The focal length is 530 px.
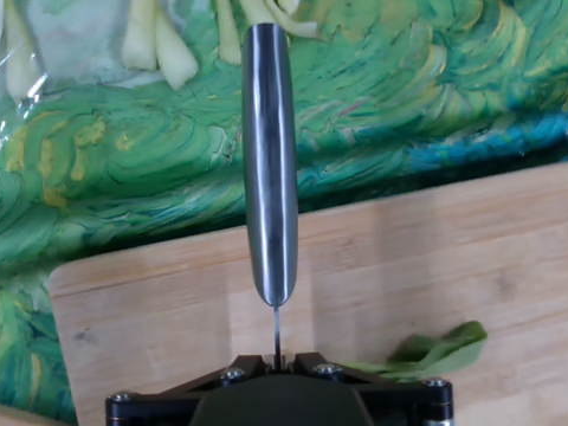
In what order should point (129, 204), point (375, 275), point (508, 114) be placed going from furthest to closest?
1. point (508, 114)
2. point (375, 275)
3. point (129, 204)

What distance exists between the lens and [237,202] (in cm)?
30.4

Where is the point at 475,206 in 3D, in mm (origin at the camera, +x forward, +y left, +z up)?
(329, -117, 4)

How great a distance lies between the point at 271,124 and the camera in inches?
6.39

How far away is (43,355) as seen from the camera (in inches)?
12.21

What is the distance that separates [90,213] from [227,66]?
4.78 inches

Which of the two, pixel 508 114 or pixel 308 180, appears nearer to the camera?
pixel 308 180

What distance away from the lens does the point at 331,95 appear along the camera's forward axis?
0.340m

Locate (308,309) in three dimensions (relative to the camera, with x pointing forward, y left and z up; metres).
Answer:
(0.314, -0.014, -0.057)

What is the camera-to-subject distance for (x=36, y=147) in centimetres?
31.3

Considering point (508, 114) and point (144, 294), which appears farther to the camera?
point (508, 114)

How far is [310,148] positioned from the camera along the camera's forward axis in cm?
33.4

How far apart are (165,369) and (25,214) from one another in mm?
117

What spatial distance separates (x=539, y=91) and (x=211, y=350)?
268mm

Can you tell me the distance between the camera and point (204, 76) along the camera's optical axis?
0.330m

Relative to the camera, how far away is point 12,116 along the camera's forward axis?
311mm

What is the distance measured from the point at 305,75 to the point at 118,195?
0.447ft

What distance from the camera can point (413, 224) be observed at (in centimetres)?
32.4

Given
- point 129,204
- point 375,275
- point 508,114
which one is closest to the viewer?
point 129,204

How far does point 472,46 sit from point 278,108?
0.238m

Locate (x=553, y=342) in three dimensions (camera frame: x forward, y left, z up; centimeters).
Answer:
(33.6, -16.9, -8.1)

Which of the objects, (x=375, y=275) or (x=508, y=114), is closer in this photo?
(x=375, y=275)

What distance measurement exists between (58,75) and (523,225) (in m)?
0.296
